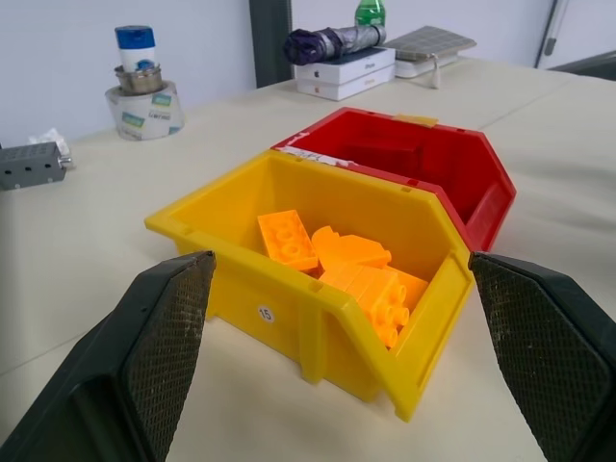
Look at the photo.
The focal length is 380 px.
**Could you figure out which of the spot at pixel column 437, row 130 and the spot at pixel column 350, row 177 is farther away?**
spot at pixel column 437, row 130

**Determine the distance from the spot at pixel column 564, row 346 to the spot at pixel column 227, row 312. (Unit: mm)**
198

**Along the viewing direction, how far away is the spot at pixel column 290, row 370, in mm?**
217

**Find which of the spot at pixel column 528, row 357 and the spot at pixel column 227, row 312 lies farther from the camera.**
spot at pixel column 227, row 312

